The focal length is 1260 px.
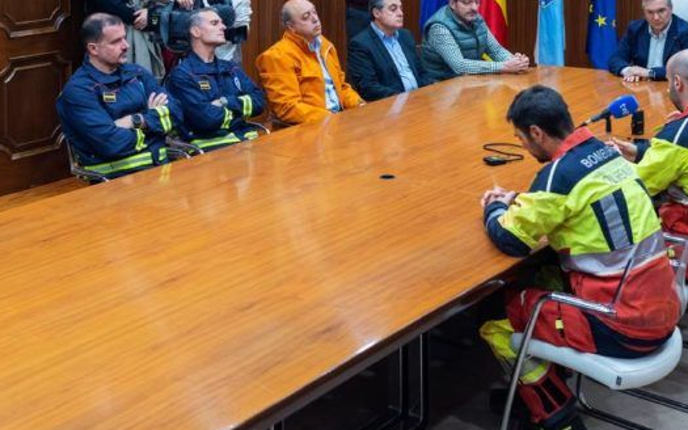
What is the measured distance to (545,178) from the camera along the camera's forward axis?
12.4 feet

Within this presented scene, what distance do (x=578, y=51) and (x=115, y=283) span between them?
23.0ft

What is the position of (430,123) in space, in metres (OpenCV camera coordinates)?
(0.39, -0.42, 5.75)

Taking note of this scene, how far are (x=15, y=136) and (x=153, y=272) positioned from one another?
13.1ft

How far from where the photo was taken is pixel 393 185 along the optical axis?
15.2ft

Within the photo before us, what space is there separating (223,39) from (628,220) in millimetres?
2671

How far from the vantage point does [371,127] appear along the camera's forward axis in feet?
18.6

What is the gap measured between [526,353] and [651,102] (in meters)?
2.61

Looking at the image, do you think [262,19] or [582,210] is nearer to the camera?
[582,210]

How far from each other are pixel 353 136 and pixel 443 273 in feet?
6.16

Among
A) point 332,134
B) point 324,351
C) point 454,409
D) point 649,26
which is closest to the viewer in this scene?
point 324,351

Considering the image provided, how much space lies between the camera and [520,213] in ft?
12.5

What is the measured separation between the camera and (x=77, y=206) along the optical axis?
435cm

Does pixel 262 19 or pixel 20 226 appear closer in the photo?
pixel 20 226

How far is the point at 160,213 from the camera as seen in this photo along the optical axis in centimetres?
427

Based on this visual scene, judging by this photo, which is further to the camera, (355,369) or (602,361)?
(602,361)

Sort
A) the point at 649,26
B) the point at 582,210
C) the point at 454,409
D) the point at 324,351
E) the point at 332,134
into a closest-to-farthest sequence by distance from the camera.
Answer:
the point at 324,351 < the point at 582,210 < the point at 454,409 < the point at 332,134 < the point at 649,26

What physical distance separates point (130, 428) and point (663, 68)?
4.83 m

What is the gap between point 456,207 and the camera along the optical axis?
4.36 metres

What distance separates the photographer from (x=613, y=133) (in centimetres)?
555

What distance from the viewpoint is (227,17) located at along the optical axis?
6920 millimetres

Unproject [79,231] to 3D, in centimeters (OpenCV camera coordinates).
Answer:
(-85, 5, 405)

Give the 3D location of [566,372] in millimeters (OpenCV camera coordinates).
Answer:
(822, 583, 4703)
